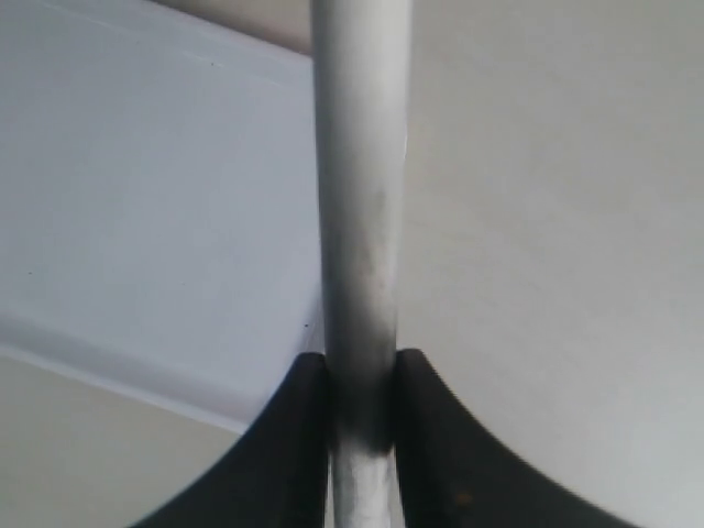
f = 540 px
Give the depth of point column 19, row 396 relative to the camera. (Unit: centimeters) 30.8
How far back from the lens is point column 25, row 95? (Unit: centimeters) 28.1
depth of point column 656, row 355
(Unit: centimeters) 29.1
